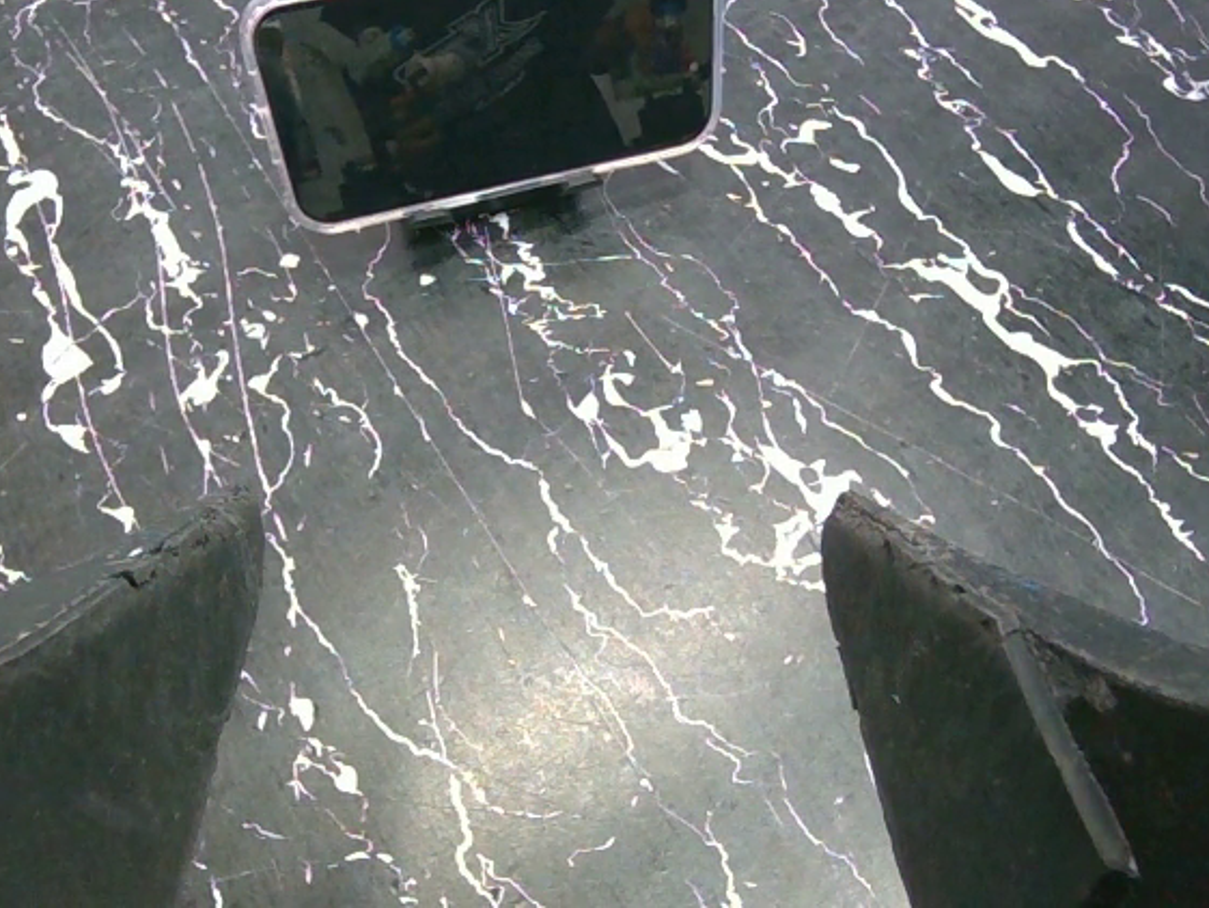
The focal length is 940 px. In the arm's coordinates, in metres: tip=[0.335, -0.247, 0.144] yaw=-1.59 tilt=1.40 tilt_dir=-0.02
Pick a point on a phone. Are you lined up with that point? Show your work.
Phone: at (501, 72)
Going straight down, the gripper lands at: (525, 691)
Offset right in the picture ≈ -0.012 m
Offset up in the picture ≈ 0.175 m
Picture right, in the arm's axes = (cos(yaw), sin(yaw)) = (cos(-1.59), sin(-1.59)) = (-0.019, -1.000)
Picture up, in the arm's axes = (-sin(yaw), cos(yaw)) = (1.000, -0.019)
Move = offset right × picture right + offset up × picture up = -0.012 × (-0.019, -1.000) + 0.175 × (1.000, -0.019) = (0.175, 0.009) m
Goal = tip + move = (0.335, -0.247) + (0.175, 0.009) = (0.510, -0.238) m
Length of the move = √(0.175² + 0.009²) = 0.175 m
Lined up (within 0.02 m)? 0.175 ≥ 0.02, so no
